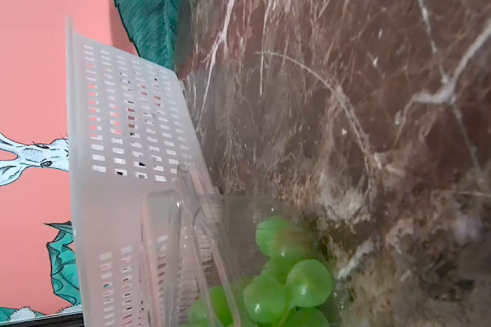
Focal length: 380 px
The depth of the green grape at (277, 302) is 16 centimeters.
Side to side, the width of the green grape at (277, 302) is about 2 centimeters.
